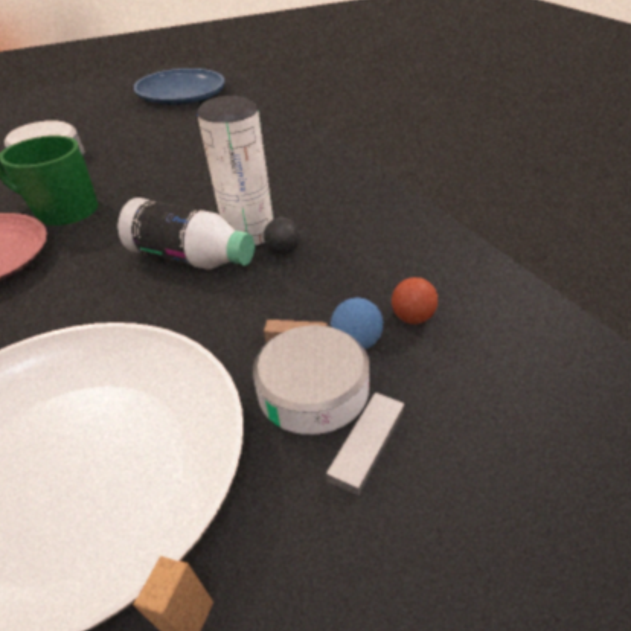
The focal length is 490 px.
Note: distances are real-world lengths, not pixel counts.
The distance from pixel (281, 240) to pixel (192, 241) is 83 mm.
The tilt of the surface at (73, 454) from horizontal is 0 deg.
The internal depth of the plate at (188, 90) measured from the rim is 15 mm.
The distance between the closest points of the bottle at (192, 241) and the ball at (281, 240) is 14 mm.
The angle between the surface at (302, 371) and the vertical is 90 deg.
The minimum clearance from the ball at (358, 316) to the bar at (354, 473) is 45 mm.
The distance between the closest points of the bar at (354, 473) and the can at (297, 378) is 4 mm.
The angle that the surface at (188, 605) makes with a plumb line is 0 deg.
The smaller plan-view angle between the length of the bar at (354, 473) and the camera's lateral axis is 60 deg.
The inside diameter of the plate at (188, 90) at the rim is 137 mm.
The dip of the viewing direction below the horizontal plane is 42 deg.
